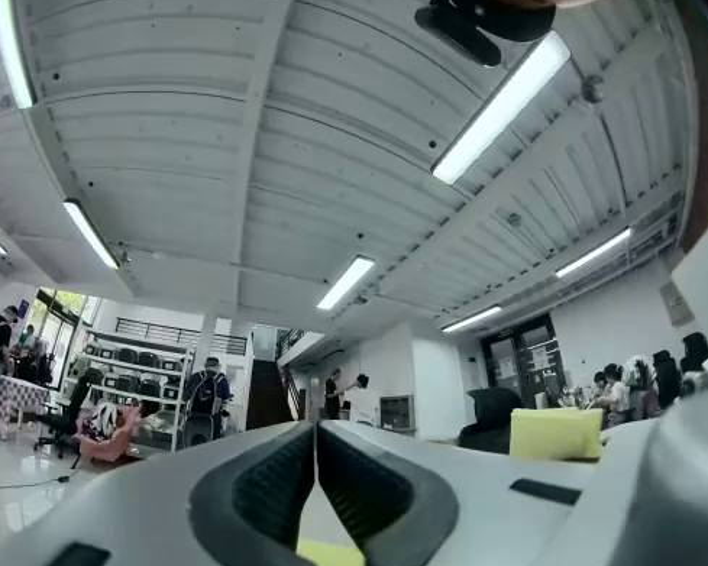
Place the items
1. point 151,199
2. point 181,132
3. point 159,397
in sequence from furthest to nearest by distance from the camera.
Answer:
point 159,397 → point 151,199 → point 181,132

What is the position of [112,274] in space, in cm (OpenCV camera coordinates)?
(-366.0, -30.3, 215.2)

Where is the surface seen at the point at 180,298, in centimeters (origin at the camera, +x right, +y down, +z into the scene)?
(-304.1, 19.4, 310.2)

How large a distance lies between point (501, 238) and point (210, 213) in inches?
128.77

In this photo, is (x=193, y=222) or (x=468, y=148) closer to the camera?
(x=468, y=148)

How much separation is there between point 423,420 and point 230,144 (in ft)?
14.99

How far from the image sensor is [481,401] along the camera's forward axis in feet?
2.67

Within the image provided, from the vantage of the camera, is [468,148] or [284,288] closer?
[468,148]

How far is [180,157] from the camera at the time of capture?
4.409 ft

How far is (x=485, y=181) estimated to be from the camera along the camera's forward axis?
1.88m

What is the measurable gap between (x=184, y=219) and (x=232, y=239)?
596mm

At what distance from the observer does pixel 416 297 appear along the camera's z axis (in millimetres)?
3725

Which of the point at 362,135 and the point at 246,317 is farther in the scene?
the point at 246,317

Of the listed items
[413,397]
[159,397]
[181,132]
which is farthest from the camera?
[413,397]

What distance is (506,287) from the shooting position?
3.45 m

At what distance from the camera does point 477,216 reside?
2.00 m

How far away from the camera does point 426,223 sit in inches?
91.48

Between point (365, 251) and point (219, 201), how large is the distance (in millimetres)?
1674

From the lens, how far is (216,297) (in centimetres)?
325.0

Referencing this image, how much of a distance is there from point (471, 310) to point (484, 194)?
8.585ft

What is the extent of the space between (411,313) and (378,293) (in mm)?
1287

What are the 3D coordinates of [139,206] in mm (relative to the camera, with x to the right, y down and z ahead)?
(-2125, -900, 1571)

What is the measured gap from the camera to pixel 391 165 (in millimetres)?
1744
